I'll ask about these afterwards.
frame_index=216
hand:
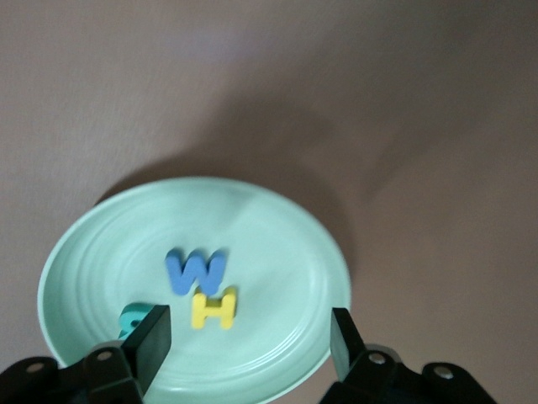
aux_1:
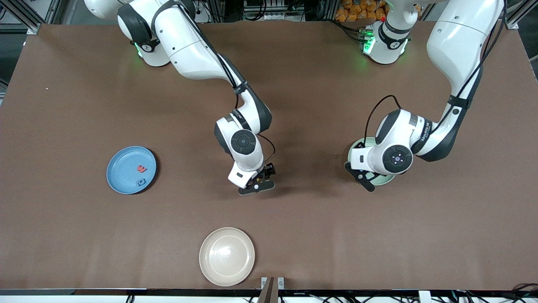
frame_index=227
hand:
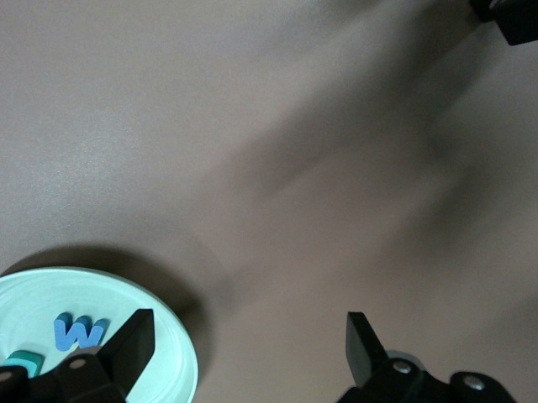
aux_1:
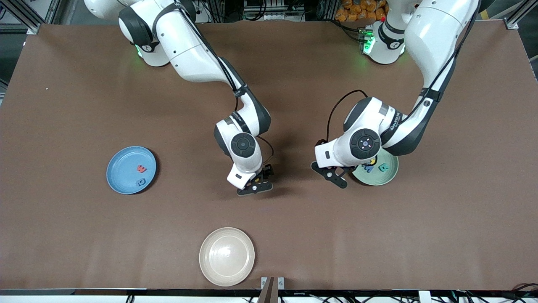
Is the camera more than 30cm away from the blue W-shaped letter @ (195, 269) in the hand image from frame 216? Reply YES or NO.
NO.
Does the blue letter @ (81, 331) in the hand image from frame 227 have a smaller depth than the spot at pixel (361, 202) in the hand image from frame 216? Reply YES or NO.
NO.
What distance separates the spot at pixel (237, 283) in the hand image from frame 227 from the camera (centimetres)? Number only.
28.6
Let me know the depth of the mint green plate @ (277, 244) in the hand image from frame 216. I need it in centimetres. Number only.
22.3
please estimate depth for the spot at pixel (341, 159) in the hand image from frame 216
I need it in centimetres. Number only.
21.0
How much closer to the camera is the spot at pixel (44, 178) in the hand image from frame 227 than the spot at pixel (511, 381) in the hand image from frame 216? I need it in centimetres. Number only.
9.4
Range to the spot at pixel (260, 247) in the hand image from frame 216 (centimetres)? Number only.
22.3
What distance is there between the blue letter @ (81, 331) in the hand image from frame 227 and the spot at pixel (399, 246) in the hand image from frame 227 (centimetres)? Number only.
28.4
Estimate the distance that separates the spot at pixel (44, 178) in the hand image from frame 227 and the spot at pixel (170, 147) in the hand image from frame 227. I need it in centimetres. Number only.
9.5
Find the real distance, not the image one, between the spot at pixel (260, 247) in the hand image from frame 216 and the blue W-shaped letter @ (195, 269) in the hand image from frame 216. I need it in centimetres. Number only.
4.5
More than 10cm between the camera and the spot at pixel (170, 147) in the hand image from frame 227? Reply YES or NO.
YES.
